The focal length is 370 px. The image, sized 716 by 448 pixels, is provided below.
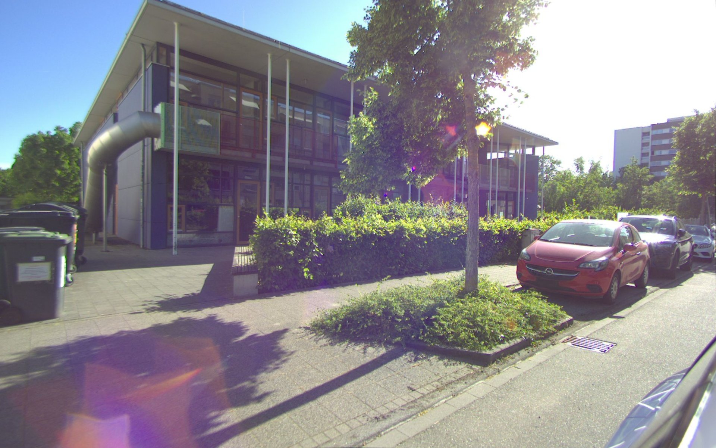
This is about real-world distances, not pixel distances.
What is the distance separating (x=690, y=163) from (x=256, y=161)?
22.2 meters

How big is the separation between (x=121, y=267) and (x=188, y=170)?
586 centimetres

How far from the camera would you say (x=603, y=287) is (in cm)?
637

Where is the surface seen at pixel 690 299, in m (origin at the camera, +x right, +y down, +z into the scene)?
(6.48, 1.47, 7.11)

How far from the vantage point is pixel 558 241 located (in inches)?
315

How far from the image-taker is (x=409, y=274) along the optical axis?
855 centimetres

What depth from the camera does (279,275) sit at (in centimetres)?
653

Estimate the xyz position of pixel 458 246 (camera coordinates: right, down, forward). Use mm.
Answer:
(2887, 696, 10125)

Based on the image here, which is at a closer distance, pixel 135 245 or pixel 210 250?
pixel 210 250

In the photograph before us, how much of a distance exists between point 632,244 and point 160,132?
496 inches

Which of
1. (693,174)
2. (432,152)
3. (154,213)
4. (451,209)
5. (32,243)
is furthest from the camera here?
(693,174)

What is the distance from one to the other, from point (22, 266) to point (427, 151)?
5.82m

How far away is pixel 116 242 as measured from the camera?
14312 mm

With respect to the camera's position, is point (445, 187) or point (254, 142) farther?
point (445, 187)

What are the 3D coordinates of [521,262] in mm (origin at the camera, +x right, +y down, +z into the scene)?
(3366, 831, 7428)

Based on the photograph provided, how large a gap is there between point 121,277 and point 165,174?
6.02 meters

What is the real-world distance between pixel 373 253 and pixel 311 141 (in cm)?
821

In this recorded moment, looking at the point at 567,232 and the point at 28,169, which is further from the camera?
the point at 28,169

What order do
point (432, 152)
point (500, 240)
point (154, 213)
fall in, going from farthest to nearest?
point (154, 213) > point (500, 240) > point (432, 152)

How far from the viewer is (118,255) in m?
10.7

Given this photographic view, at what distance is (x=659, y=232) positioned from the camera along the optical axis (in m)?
10.6

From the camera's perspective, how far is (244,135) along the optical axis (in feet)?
43.6

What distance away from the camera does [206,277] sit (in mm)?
7746
